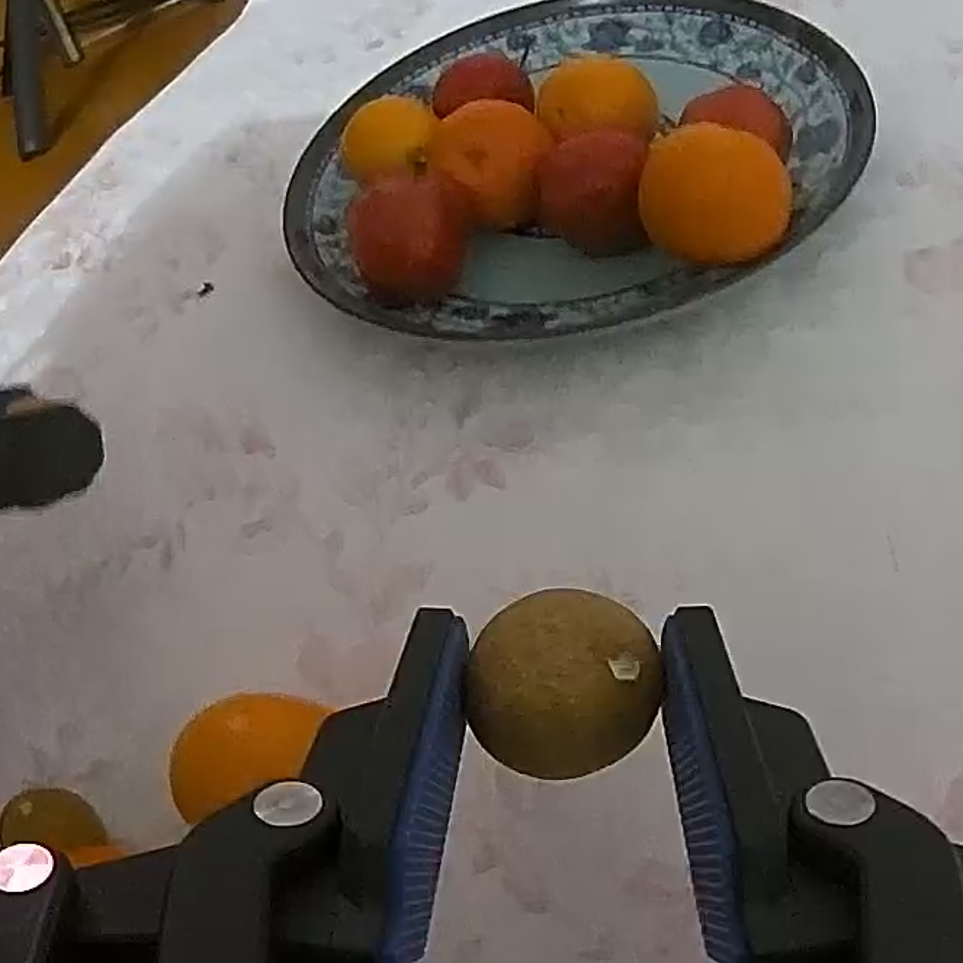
The orange at <716, 192> — how wide is it in reality (inches)? Tell me briefly. Approximately 1.4 inches.
Please estimate how far the orange at <716, 192> lies from the blue-patterned ceramic plate at <693, 42>. Use inches. Tell me briefly. My estimate is 4.9 inches.
Need to know the nearer one: the orange at <716, 192> or the blue-patterned ceramic plate. Tell me briefly. Going with the orange.
